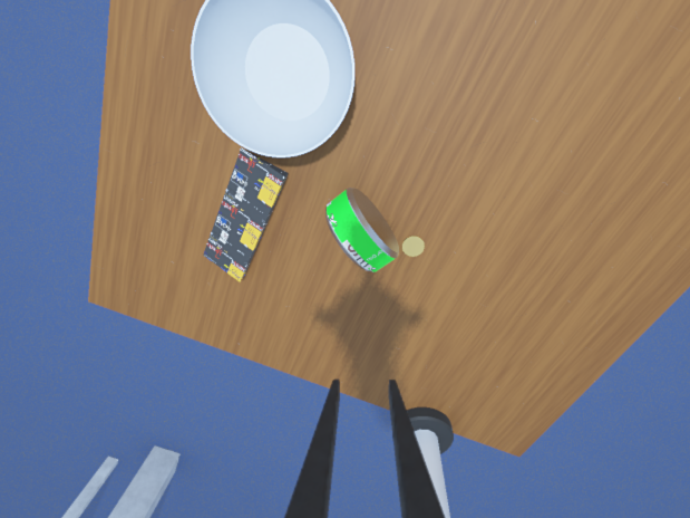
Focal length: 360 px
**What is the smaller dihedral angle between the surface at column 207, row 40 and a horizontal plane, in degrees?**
70

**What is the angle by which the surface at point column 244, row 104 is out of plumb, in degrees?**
38

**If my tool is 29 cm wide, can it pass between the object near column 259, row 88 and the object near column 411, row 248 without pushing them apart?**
No.

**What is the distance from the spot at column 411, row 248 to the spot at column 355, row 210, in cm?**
12

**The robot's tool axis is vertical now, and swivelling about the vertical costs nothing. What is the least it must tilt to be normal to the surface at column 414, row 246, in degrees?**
0

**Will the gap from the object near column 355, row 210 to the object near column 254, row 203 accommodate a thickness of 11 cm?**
No.

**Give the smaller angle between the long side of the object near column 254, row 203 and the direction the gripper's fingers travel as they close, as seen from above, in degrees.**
62

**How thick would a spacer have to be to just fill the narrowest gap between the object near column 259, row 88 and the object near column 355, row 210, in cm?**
5

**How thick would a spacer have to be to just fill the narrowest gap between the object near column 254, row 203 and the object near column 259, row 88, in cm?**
3

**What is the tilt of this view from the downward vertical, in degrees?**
26

